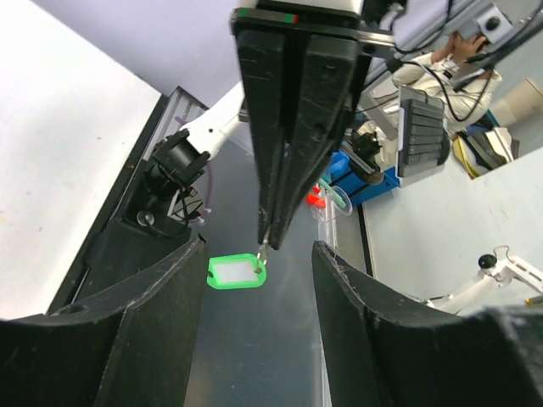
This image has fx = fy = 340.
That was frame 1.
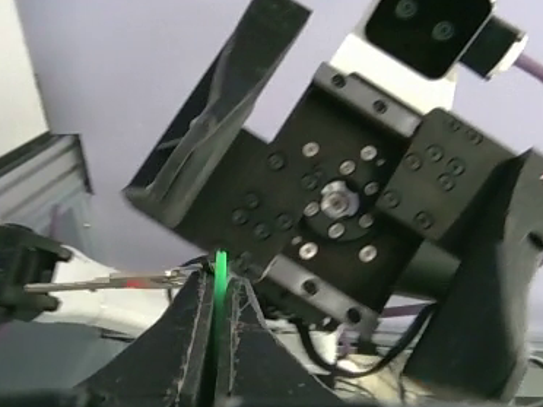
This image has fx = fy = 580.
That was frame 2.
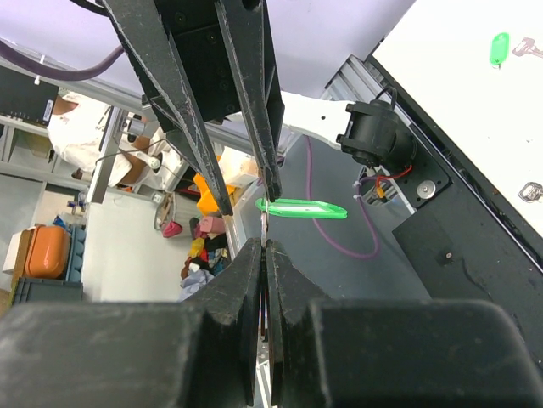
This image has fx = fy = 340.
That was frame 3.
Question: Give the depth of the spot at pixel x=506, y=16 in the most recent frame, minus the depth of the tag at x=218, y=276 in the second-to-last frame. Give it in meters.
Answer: 0.3 metres.

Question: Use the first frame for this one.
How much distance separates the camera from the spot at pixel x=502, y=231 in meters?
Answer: 2.0 metres.

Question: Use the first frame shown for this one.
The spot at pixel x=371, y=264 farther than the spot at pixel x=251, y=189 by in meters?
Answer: 1.7 metres.

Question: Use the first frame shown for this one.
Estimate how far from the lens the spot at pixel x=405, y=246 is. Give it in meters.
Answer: 2.4 metres.

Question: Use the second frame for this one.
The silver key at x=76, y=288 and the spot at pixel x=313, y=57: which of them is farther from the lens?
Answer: The spot at pixel x=313, y=57.

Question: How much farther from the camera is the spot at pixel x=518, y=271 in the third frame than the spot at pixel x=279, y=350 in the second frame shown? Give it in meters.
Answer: 0.3 metres.

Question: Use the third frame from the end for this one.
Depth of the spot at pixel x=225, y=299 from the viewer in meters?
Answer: 0.6 metres.

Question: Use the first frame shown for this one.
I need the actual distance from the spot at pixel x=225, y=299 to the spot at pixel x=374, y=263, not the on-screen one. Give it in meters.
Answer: 2.1 metres.

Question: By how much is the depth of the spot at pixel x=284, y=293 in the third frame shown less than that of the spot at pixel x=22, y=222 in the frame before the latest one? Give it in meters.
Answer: 0.6 metres.

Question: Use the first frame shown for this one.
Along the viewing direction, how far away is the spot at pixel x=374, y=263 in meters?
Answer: 2.5 metres.

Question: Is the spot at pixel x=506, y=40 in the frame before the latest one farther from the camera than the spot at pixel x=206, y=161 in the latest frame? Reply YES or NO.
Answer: YES.

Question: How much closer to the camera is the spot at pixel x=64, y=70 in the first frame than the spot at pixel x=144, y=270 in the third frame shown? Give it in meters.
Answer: 1.8 metres.

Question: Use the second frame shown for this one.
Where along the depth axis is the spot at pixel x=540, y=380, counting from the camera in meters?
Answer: 0.7 metres.

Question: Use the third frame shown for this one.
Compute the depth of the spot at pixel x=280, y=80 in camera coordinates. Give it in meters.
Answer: 0.7 metres.

